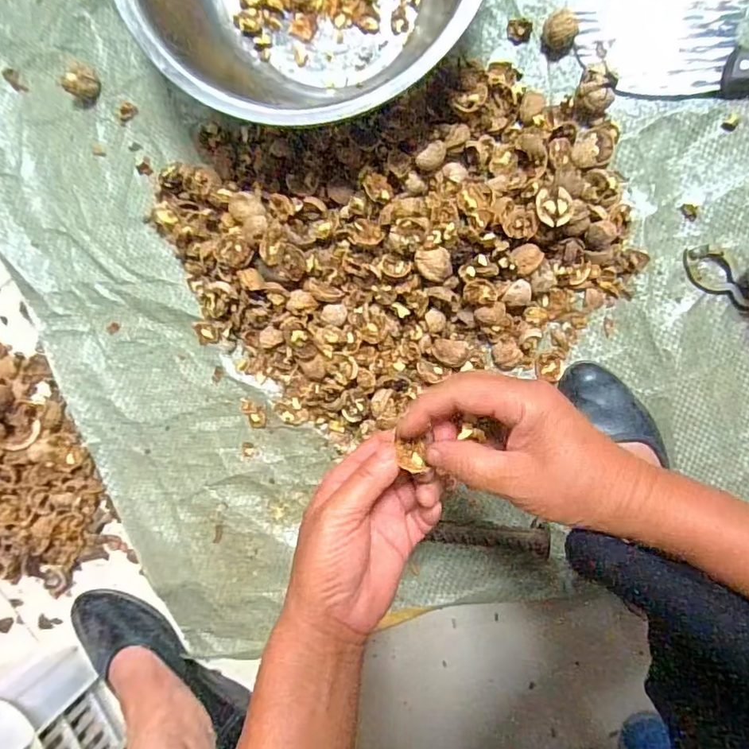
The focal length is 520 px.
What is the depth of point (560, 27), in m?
0.449
